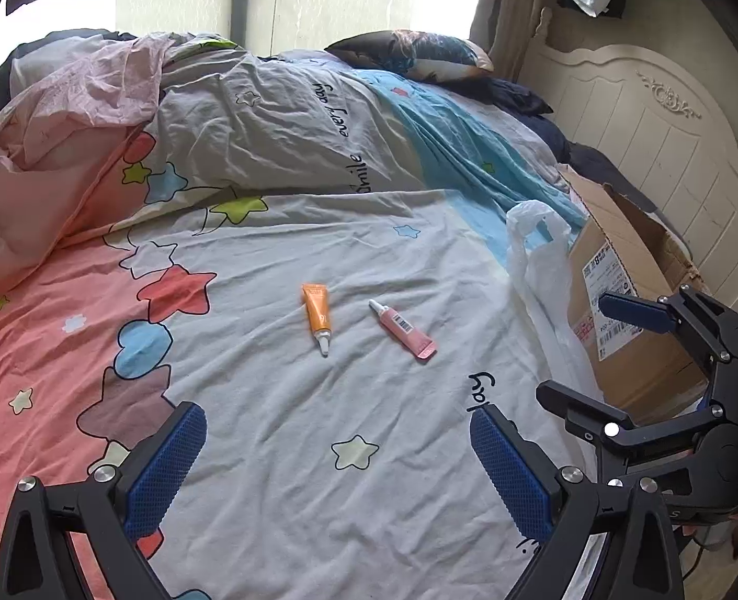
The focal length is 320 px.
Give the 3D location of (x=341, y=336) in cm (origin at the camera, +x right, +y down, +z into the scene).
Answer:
(-2.4, 3.2, 28.0)

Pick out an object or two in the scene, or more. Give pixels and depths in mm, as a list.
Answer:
- pink tube [406, 331]: 288 mm
- pillow [412, 54]: 592 mm
- white plastic bag [541, 270]: 349 mm
- orange tube [317, 315]: 276 mm

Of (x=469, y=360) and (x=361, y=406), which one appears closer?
(x=361, y=406)

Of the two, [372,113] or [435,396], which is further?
[372,113]

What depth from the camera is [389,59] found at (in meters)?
0.61

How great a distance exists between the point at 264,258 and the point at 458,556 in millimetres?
328

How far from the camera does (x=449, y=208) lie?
477 millimetres

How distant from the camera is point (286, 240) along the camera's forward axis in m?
0.35

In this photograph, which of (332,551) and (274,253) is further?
(274,253)

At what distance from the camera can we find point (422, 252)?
380 millimetres

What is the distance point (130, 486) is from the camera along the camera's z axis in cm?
5.3

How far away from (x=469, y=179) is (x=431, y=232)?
7.09 inches

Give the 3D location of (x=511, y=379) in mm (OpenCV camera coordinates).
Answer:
(142, 76, 289)

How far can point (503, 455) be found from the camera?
8.6cm

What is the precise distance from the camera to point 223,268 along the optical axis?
0.30 meters

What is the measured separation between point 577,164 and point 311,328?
1.07 metres

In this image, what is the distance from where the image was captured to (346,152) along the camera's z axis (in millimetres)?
408
